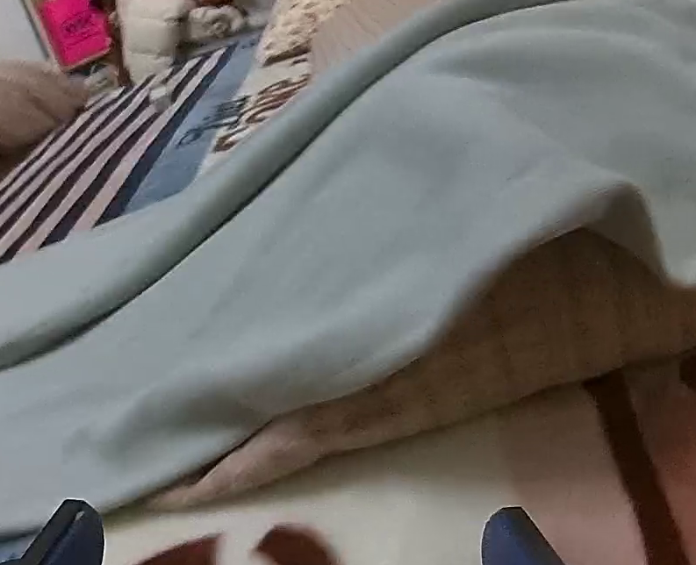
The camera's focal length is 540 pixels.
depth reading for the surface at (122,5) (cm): 175.2
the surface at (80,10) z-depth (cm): 228.3
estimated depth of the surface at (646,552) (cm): 10.4
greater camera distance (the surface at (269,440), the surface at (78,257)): surface at (78,257)
